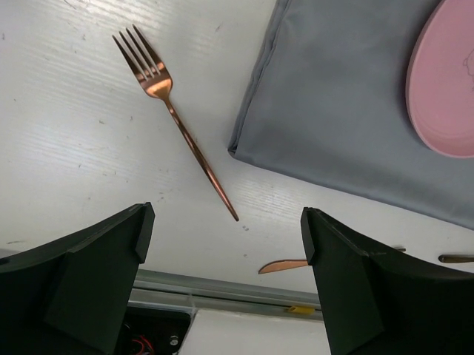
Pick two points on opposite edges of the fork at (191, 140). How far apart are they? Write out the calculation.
Actual size ~ 21.3 cm
Endpoints: (126, 30), (238, 219)
Apparent size = sqrt((238 - 126)**2 + (219 - 30)**2) = 220 px
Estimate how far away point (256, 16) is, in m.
0.246
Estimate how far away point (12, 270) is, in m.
0.066
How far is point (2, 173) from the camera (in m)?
0.262
